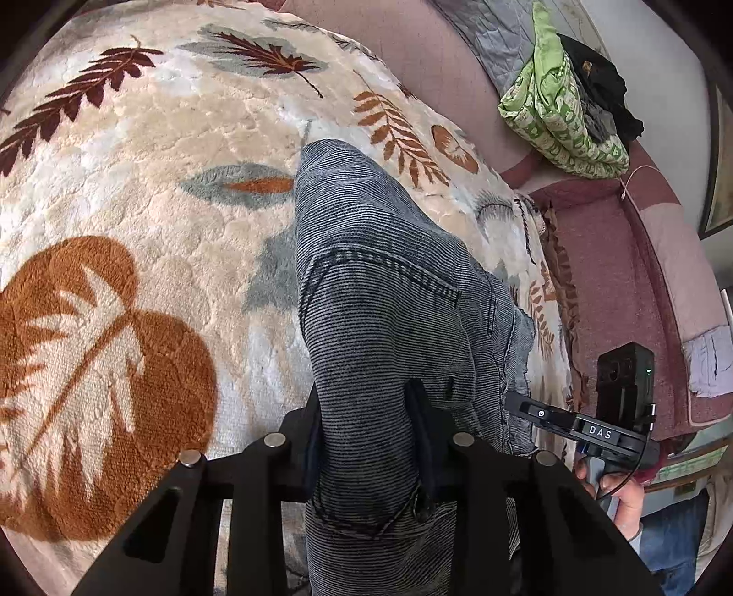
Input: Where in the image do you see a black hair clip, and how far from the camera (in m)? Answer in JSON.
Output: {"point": null, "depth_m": null}
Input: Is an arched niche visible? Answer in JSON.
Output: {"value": false}
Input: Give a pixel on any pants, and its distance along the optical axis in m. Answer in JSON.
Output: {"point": [380, 284], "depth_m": 0.11}
